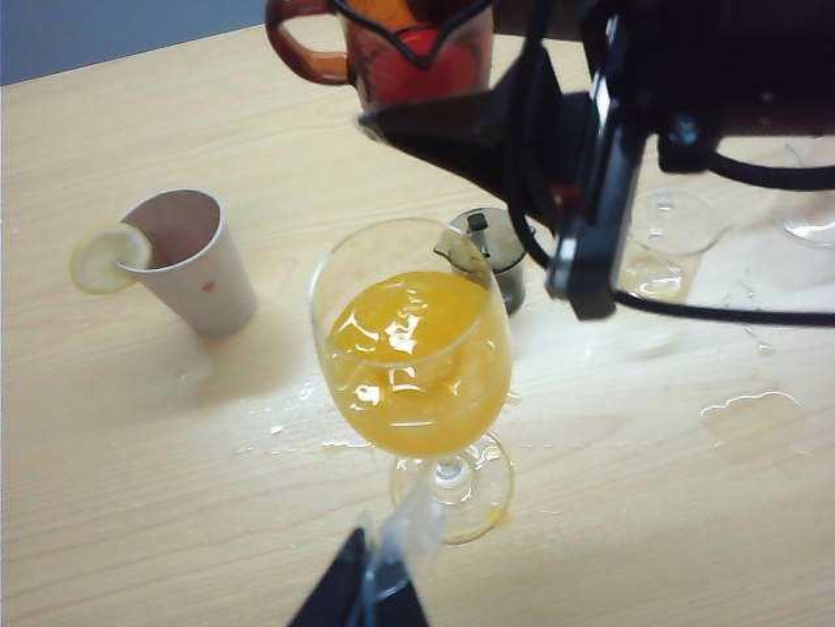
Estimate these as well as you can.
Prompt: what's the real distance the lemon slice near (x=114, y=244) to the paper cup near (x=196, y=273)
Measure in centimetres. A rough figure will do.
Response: 5 centimetres.

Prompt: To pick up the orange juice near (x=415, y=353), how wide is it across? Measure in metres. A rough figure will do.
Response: 0.07 metres.

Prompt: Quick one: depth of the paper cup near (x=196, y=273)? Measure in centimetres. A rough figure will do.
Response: 38 centimetres.

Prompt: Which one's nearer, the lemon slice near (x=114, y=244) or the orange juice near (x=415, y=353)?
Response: The orange juice.

